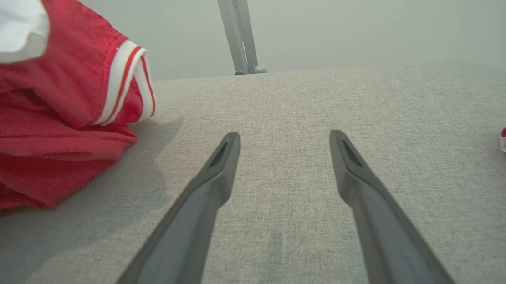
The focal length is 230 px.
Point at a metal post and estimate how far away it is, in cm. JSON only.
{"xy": [233, 16], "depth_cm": 60.0}
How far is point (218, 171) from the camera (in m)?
0.083
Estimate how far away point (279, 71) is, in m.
0.696
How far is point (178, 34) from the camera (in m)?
0.632
